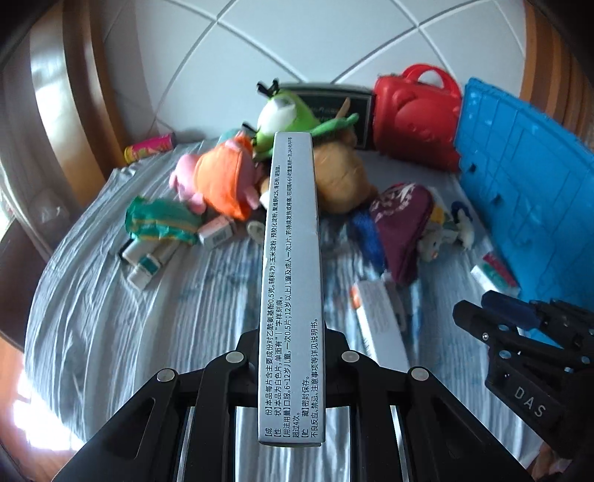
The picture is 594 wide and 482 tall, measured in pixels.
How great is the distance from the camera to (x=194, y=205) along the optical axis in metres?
0.37

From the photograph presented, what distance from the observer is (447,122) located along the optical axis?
404 mm

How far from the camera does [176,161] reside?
0.61 meters

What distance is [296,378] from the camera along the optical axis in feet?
0.20

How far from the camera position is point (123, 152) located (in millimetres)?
632

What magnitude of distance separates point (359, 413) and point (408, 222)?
24.8 centimetres

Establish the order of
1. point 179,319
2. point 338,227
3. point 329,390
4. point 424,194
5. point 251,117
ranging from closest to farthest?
point 329,390, point 424,194, point 179,319, point 338,227, point 251,117

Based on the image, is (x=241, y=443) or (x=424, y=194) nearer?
(x=241, y=443)

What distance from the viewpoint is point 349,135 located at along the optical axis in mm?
336

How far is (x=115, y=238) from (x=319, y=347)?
51.6 cm

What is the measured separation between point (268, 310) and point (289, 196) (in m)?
0.04

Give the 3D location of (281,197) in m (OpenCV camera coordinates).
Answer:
(-0.005, -0.022, 0.089)

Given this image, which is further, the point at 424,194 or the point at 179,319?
the point at 179,319

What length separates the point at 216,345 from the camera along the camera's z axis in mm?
265

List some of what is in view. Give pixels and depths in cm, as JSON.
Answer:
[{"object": "medicine box", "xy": [291, 282], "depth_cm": 7.6}]

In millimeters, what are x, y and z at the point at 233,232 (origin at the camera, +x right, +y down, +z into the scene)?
(-101, -36, 382)

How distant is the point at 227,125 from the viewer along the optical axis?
0.68 m

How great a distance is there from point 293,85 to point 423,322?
62.5 cm
